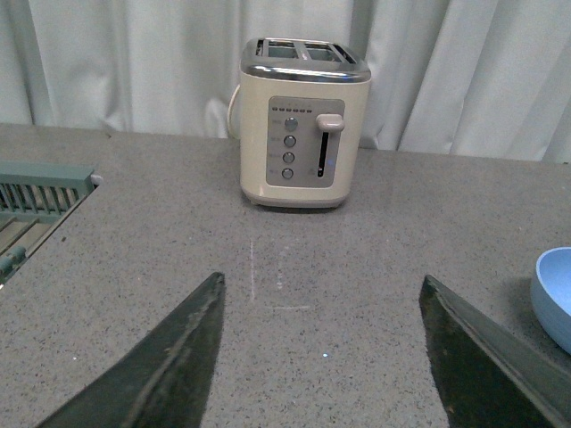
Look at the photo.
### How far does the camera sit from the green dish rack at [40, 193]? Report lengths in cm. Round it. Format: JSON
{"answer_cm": 56}

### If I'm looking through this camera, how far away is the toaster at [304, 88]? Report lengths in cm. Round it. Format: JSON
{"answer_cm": 39}

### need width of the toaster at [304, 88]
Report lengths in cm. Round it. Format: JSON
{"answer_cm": 14}

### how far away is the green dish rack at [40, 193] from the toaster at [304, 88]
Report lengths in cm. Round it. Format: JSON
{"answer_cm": 45}

